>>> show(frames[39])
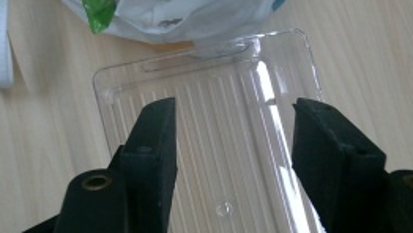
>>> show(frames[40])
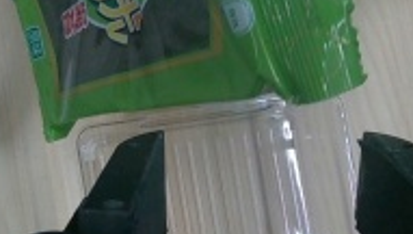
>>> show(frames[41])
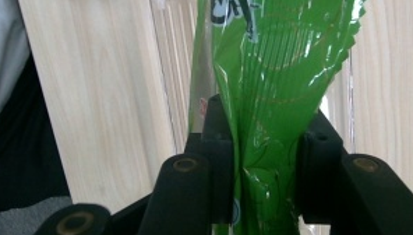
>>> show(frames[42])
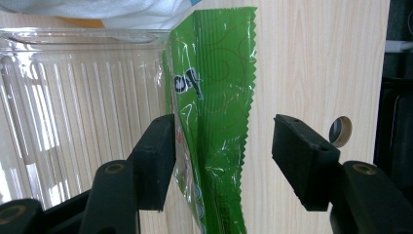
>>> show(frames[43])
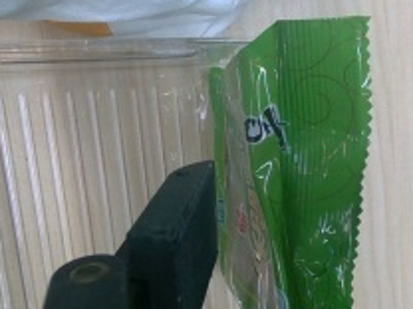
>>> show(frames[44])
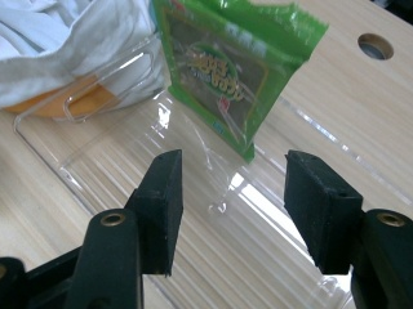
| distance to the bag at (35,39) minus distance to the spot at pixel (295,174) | 18.4 cm. |
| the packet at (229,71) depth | 18.8 cm. |
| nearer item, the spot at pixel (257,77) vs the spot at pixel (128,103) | The spot at pixel (257,77). |
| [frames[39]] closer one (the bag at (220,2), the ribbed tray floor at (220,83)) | The bag. |
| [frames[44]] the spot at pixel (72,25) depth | 18.8 cm. |
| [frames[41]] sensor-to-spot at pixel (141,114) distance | 32.1 cm. |
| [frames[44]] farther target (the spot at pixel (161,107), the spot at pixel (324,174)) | The spot at pixel (161,107). |
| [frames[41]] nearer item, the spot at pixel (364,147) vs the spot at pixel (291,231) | The spot at pixel (291,231). |
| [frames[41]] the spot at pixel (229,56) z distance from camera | 7.3 cm. |
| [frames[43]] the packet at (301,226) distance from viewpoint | 10.6 cm. |
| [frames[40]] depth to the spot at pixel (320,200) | 35.1 cm. |
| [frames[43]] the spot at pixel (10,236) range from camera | 23.3 cm. |
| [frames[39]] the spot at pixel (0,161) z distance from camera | 28.2 cm. |
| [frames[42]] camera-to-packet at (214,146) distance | 8.4 cm. |
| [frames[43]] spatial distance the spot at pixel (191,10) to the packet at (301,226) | 9.5 cm. |
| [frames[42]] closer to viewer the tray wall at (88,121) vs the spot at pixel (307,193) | The spot at pixel (307,193). |
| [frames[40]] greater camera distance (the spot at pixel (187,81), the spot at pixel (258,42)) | The spot at pixel (187,81). |
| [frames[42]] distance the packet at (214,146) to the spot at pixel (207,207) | 2.8 cm. |
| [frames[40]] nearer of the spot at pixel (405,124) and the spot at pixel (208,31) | The spot at pixel (208,31). |
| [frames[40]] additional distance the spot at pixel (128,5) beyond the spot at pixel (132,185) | 7.6 cm. |
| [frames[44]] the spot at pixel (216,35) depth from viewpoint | 16.8 cm. |
